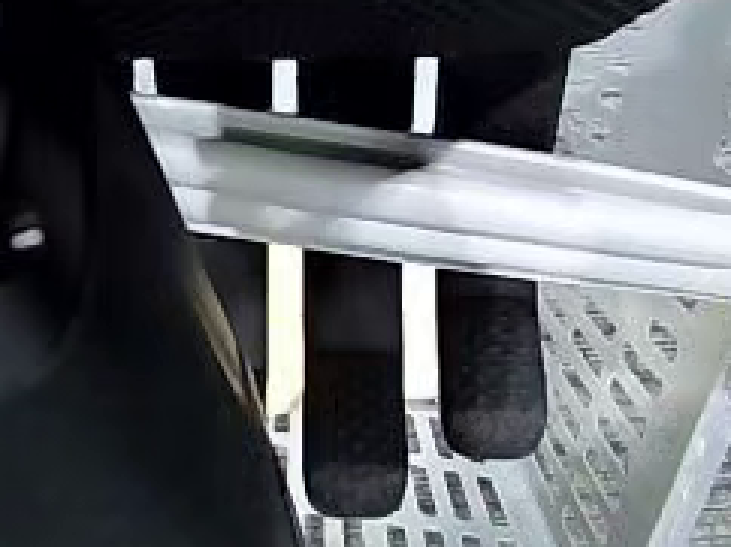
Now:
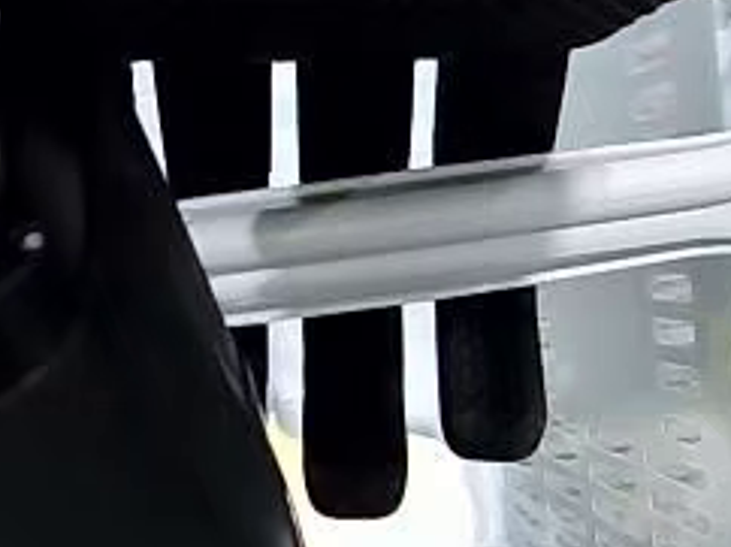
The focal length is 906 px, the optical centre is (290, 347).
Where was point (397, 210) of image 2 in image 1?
moved
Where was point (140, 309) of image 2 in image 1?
on the gripper
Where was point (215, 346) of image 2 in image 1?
on the gripper
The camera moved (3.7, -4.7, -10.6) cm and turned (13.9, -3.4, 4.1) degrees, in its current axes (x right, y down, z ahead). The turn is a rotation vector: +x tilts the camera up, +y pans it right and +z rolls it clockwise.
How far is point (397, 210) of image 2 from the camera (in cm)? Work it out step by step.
In image 1: it moved, so can't triangulate
Estimated depth ≈ 11.2 cm
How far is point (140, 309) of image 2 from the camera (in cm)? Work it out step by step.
In image 1: it moves with the camera, so can't triangulate
Estimated depth ≈ 6.2 cm
